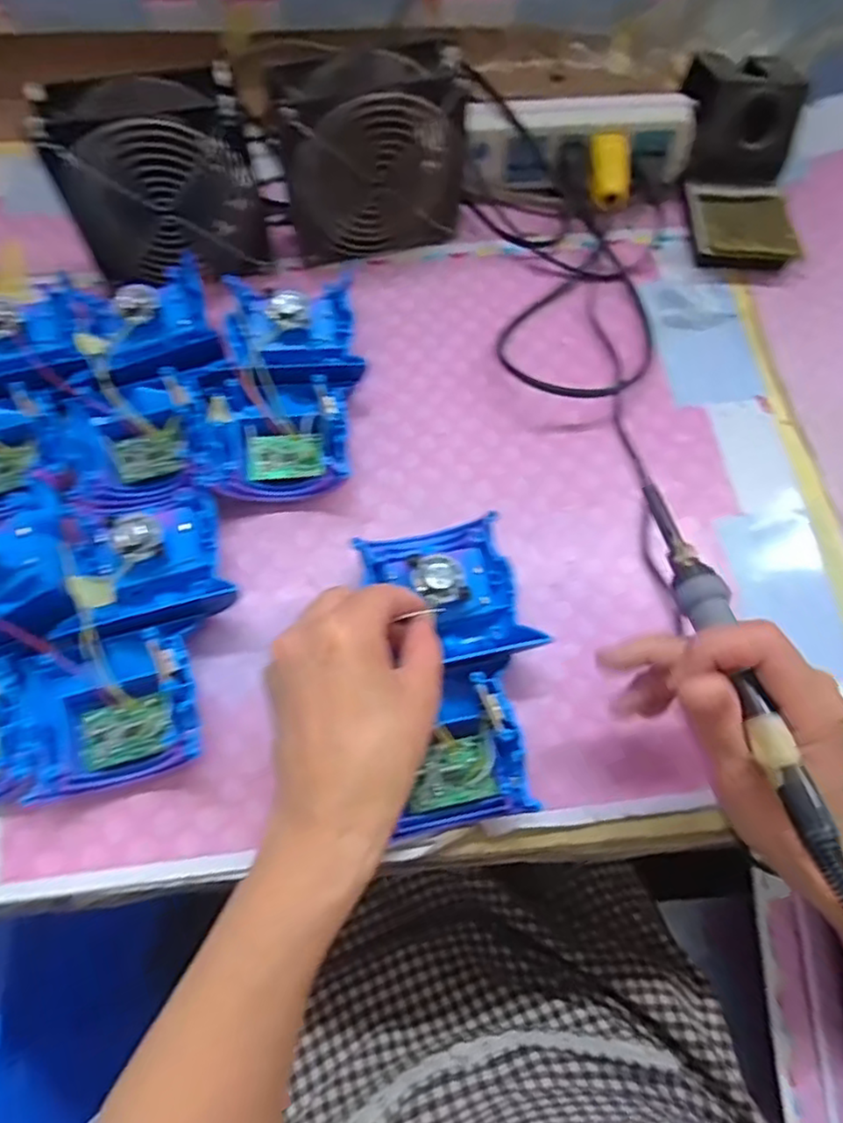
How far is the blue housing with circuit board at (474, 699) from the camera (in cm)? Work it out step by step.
Edges: (442, 530), (484, 820)
Physical size ≈ 15.2 cm
Size in pixels = √((484 − 442)² + (820 − 530)²) = 293 px
Focal length ≈ 680 px
Depth = focal length × physical size ÷ size in pixels = 680 × 15.2 ÷ 293 = 35.3 cm
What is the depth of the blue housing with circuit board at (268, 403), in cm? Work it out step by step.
Edges: (279, 289), (279, 503)
Physical size ≈ 13.4 cm
Size in pixels = 503 − 289 = 214 px
Depth = focal length × physical size ÷ size in pixels = 680 × 13.4 ÷ 214 = 42.6 cm
